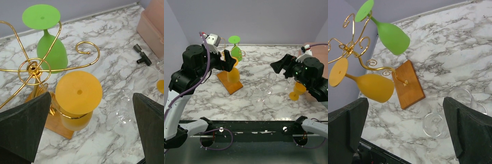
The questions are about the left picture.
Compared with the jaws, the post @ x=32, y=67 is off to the left.
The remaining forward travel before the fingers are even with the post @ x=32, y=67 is 96mm.
